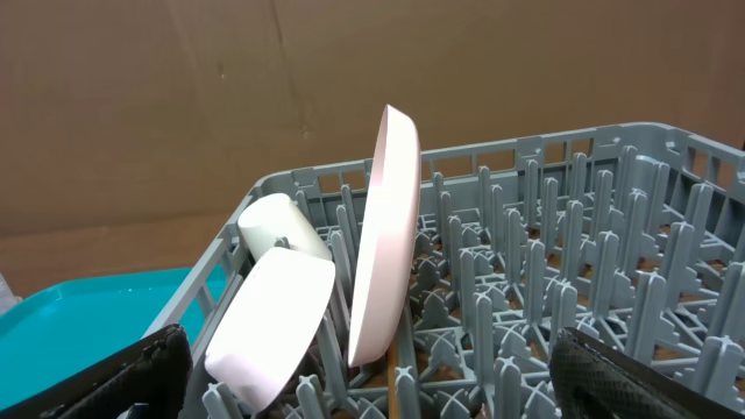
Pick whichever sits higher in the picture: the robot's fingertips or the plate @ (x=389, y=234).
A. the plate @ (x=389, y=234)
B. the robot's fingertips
A
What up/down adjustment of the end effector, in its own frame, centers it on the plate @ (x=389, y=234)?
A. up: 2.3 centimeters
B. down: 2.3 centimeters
B
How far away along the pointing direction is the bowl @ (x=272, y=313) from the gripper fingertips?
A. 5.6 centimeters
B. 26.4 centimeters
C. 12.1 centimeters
C
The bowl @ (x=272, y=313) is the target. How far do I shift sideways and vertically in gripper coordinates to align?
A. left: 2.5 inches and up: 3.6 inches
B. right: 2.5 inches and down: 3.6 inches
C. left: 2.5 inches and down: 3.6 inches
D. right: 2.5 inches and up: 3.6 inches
C
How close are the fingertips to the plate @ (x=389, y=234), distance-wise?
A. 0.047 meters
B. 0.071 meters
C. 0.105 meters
C
